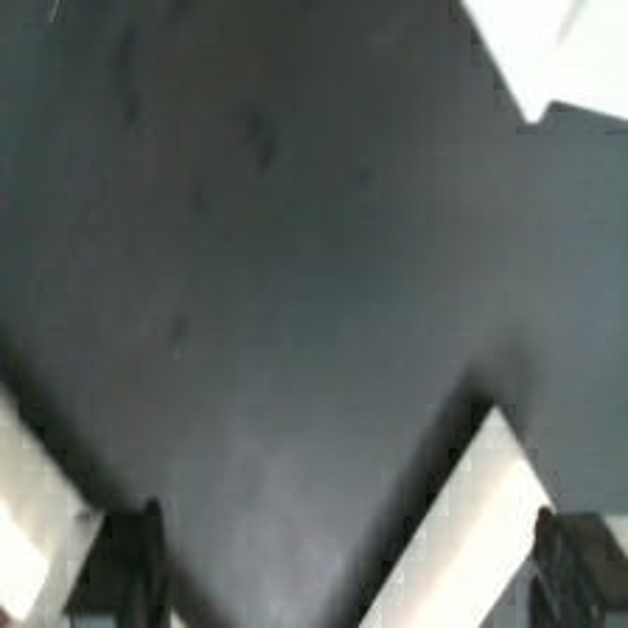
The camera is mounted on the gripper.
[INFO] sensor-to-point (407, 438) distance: 212 mm
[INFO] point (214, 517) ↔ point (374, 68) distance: 140 mm
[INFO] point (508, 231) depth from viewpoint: 194 mm
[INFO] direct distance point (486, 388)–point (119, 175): 172 mm
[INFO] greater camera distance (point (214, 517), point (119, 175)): Point (214, 517)
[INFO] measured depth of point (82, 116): 184 mm
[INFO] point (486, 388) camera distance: 207 mm
